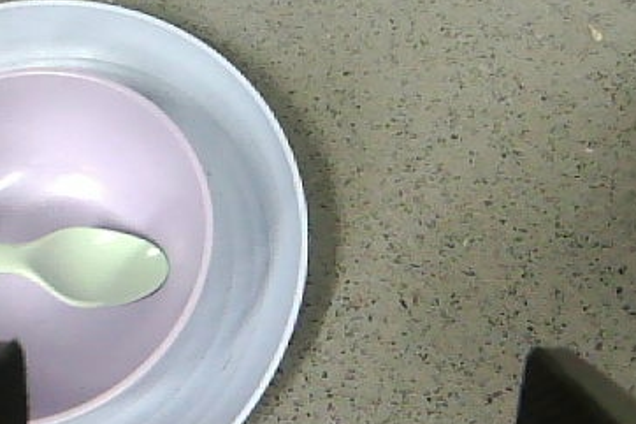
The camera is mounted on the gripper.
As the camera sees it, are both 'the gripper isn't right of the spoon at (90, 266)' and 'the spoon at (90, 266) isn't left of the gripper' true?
no

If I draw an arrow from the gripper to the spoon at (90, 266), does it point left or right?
left

